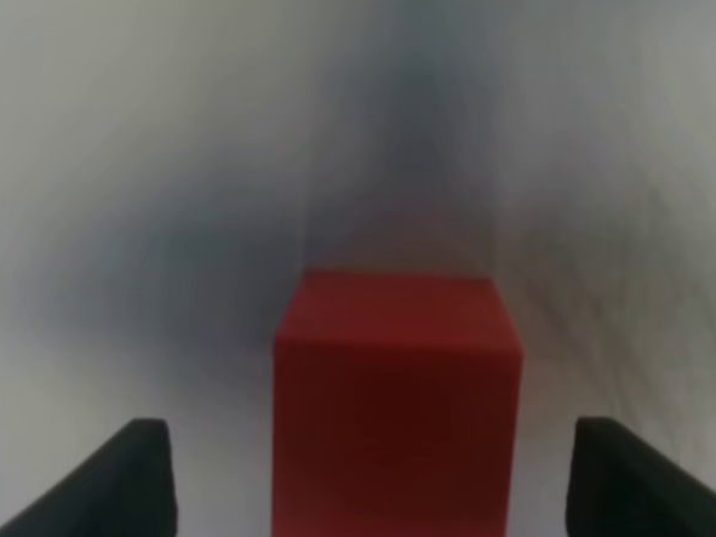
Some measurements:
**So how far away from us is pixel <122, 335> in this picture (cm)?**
16.8 cm

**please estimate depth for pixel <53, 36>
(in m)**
0.151 m

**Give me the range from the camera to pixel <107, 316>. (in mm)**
167 mm

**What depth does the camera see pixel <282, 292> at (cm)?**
16.3 cm

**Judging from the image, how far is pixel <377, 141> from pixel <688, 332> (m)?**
0.078 m

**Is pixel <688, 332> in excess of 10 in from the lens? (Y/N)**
N

